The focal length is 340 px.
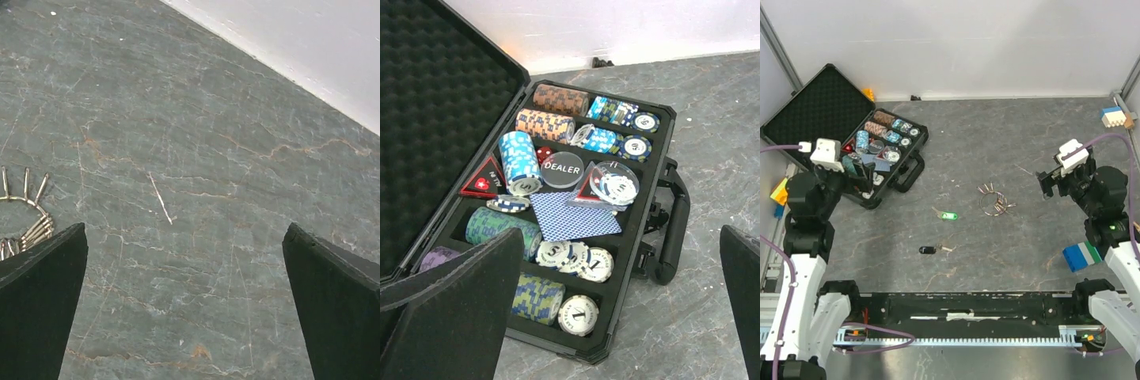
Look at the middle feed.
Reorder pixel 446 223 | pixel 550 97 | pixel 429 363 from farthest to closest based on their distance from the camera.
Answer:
pixel 550 97 > pixel 446 223 > pixel 429 363

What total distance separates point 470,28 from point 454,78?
76mm

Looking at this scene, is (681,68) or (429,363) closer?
(429,363)

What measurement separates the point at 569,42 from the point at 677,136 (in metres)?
0.250

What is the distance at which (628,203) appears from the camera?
0.377m

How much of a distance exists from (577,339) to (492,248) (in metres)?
0.219

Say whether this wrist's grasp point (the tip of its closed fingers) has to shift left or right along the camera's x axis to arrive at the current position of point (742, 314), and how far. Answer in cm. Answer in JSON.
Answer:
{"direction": "right", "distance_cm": 3.9}

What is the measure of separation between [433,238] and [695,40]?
54.5cm

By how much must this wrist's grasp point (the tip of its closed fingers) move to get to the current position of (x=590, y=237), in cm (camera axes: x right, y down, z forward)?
(0.0, 3.1, 21.4)

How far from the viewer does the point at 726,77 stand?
568mm

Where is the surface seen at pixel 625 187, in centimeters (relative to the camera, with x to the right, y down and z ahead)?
(6.4, -0.2, 38.5)

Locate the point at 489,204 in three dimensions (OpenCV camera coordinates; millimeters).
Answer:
(-83, 15, 376)

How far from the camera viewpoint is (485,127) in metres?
0.466

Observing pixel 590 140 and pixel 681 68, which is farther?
pixel 681 68

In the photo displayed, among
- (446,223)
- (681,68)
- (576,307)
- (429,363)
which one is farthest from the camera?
(681,68)

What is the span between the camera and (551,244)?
14.52 inches

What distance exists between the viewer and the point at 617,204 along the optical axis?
1.234 feet

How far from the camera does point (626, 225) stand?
1.222ft

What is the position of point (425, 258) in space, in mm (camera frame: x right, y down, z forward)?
(-136, 65, 351)

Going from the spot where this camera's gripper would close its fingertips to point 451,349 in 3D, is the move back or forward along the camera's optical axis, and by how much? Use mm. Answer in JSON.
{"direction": "back", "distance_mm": 54}

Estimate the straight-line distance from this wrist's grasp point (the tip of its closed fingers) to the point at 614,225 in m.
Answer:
0.225

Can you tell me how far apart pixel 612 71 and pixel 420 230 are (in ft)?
1.293

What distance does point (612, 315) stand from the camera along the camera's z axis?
0.314 meters

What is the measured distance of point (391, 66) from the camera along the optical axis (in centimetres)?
42.6

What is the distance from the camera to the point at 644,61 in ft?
1.980

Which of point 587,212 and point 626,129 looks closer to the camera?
point 587,212

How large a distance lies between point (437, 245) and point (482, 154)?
122 mm
